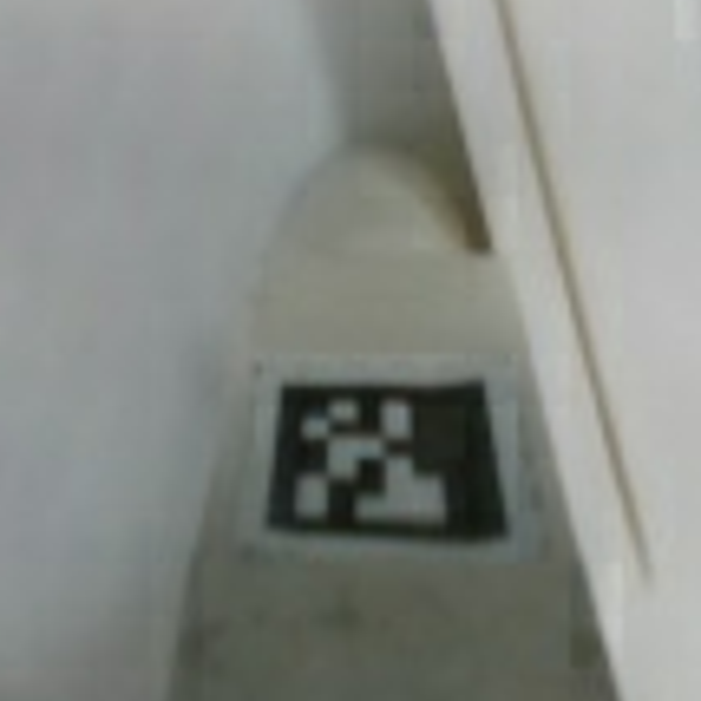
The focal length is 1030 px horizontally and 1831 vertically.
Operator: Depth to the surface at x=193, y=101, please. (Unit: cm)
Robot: approximately 14.6 cm
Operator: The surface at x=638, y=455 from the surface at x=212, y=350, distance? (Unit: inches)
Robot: approximately 2.4 in
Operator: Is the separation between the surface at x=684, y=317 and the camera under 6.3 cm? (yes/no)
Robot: no
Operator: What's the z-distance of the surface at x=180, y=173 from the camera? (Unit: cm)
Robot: approximately 14.8 cm
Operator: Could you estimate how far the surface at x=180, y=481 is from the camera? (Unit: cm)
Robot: approximately 15.6 cm
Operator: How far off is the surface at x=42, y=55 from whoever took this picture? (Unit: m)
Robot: approximately 0.145 m
